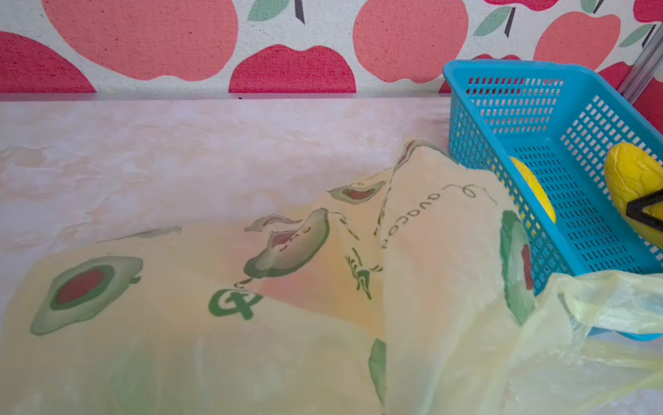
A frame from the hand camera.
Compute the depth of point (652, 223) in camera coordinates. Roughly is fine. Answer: approx. 31 cm
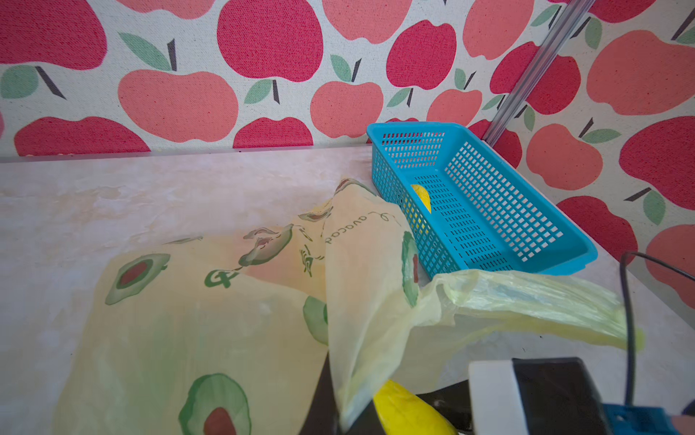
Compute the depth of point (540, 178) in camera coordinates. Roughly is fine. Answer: approx. 71 cm
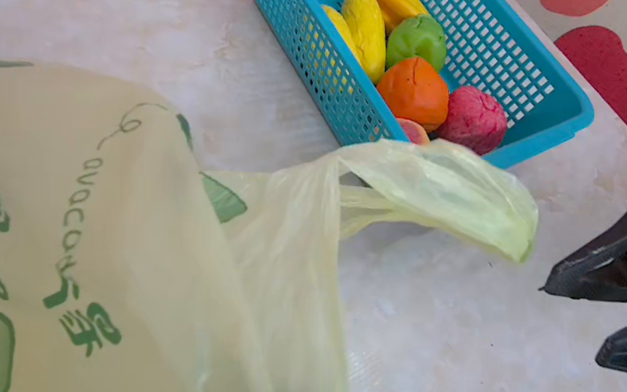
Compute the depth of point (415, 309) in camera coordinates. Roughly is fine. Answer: approx. 45 cm
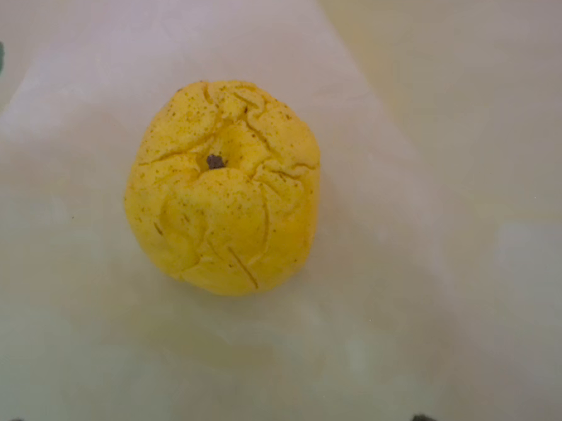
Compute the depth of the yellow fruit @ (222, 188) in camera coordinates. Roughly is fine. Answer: approx. 13 cm
